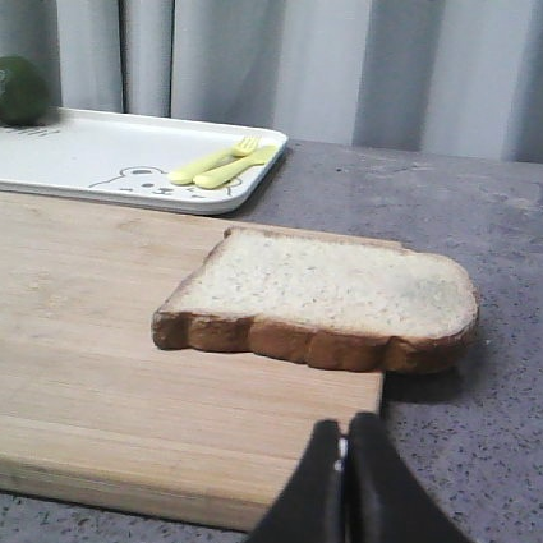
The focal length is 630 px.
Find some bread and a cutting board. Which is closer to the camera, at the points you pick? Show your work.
Bread: at (343, 303), depth ≈ 28.7 cm
Cutting board: at (61, 405), depth ≈ 23.2 cm
Compare the depths: 23.2 < 28.7
Closer: cutting board
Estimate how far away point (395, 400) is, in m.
0.277
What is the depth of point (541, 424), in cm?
26.9
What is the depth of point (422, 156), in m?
0.708
